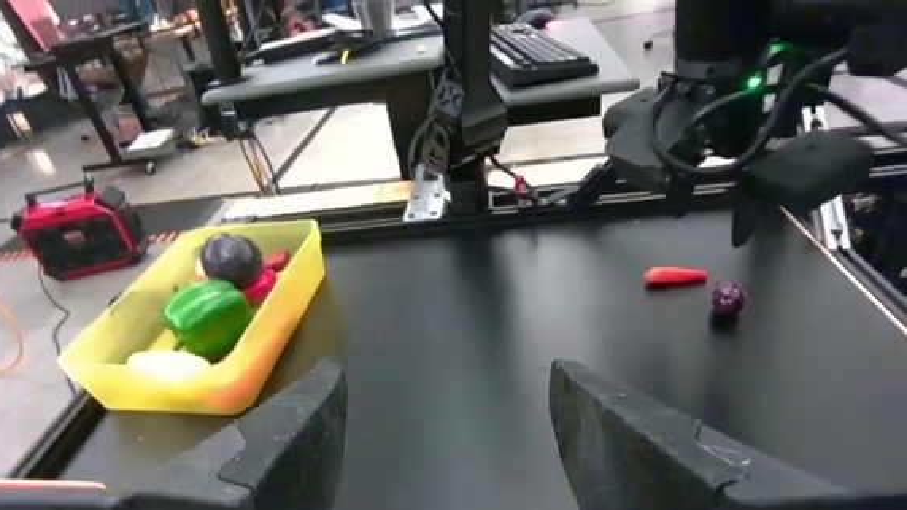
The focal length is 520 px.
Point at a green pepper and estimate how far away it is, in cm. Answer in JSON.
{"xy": [205, 315], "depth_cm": 49.6}
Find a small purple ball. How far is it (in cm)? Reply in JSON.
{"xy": [728, 294], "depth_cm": 43.8}
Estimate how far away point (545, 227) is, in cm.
62.3
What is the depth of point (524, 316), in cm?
50.1
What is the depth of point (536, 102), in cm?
88.1
